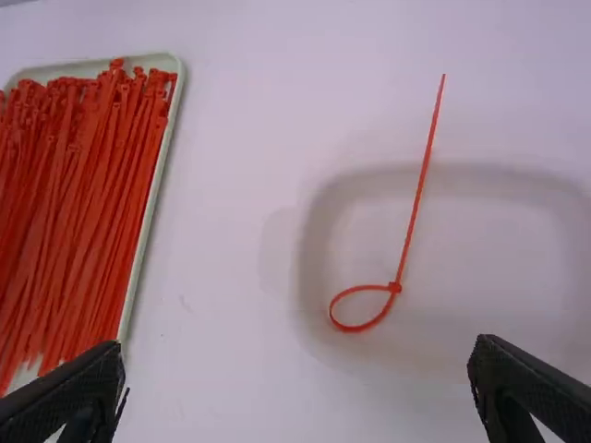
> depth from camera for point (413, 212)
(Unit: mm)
269
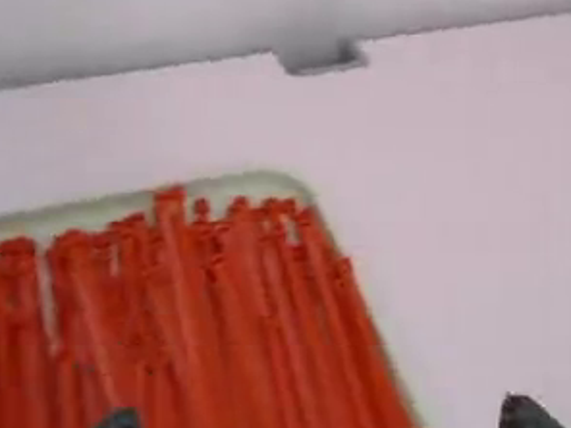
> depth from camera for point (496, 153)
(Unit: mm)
511
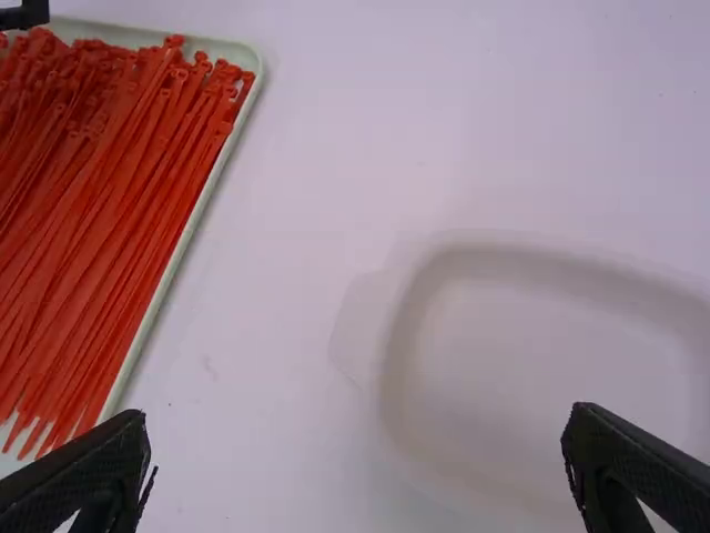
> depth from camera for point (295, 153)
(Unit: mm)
326
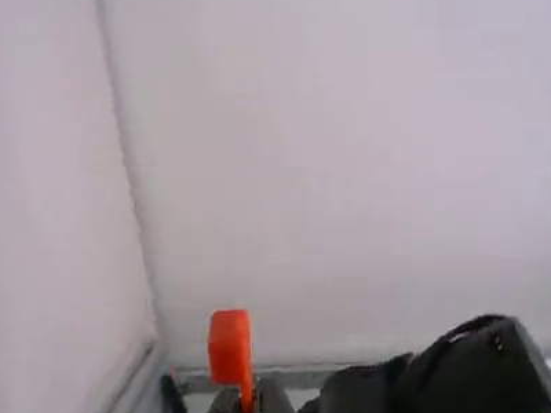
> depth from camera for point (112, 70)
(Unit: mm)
930
